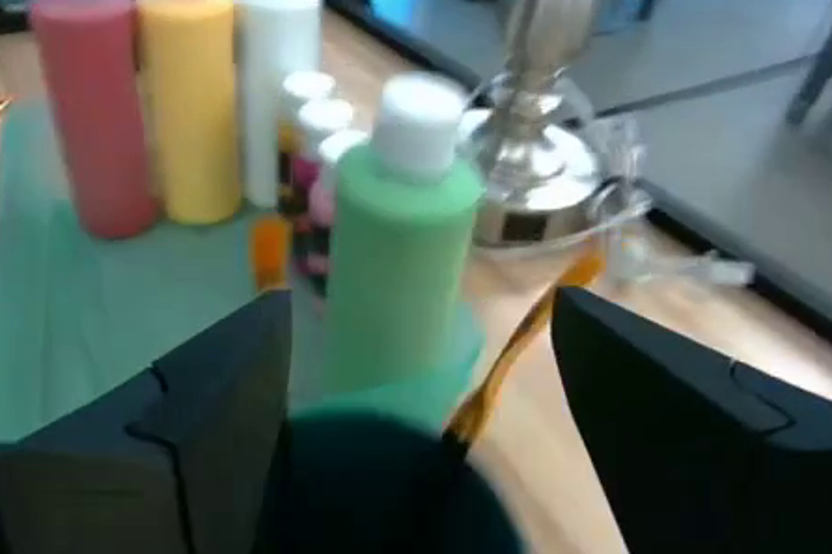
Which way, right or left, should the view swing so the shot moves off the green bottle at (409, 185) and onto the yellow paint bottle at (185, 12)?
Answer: left
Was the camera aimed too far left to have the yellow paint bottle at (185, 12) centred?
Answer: no
